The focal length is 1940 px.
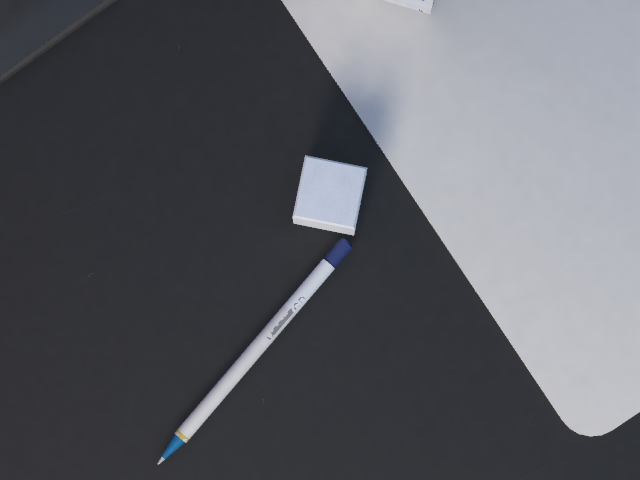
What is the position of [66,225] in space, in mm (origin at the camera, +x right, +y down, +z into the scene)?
(-116, -7, 894)

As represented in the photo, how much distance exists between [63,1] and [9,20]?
0.086 feet

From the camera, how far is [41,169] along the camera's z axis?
89.6 cm

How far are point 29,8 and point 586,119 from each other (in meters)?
0.261

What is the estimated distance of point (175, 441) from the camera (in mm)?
878

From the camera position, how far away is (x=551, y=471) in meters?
0.882

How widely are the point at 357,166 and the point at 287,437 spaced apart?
0.128 m

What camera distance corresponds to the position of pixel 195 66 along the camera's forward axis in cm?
90.1

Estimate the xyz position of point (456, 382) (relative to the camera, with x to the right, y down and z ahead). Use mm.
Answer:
(62, 65, 886)

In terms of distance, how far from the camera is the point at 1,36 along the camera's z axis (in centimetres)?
89.4

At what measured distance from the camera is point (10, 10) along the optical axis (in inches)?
35.24

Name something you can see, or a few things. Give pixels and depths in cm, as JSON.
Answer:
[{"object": "cube", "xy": [329, 195], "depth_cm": 86.6}]

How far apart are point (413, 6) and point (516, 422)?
196 millimetres

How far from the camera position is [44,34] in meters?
0.894

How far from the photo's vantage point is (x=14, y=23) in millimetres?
894
